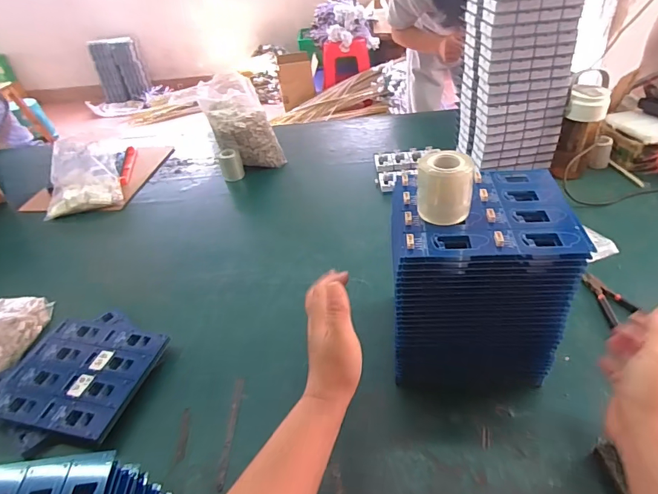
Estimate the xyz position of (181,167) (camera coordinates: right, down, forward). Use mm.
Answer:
(-388, -211, 1132)

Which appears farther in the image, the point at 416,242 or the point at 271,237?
the point at 271,237

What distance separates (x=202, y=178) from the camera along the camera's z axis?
1.079 metres

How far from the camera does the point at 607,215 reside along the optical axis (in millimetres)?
787

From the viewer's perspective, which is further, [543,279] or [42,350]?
[42,350]

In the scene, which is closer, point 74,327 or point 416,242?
point 416,242

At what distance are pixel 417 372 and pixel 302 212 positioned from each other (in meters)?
0.506

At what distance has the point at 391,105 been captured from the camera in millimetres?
2805

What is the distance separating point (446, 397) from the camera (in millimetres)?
539

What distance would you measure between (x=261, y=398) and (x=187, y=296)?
249 millimetres

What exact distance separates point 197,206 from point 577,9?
0.862 meters

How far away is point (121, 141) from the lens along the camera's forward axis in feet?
4.019

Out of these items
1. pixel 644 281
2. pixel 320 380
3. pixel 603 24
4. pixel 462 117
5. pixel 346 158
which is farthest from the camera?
pixel 603 24

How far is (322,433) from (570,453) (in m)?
0.295

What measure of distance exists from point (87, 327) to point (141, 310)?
3.08 inches

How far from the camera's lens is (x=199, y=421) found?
1.872 feet

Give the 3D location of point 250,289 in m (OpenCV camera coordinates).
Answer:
(-0.136, 0.074, 0.745)

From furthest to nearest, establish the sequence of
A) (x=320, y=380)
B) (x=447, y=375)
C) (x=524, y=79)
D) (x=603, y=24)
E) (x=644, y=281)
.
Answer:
(x=603, y=24) > (x=524, y=79) > (x=644, y=281) > (x=447, y=375) > (x=320, y=380)

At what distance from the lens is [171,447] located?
54.2cm

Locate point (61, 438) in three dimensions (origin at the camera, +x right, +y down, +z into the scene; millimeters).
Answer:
(-347, 250, 576)

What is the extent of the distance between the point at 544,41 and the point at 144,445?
0.892m

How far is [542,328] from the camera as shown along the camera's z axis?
1.566ft

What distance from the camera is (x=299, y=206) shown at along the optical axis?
0.975m
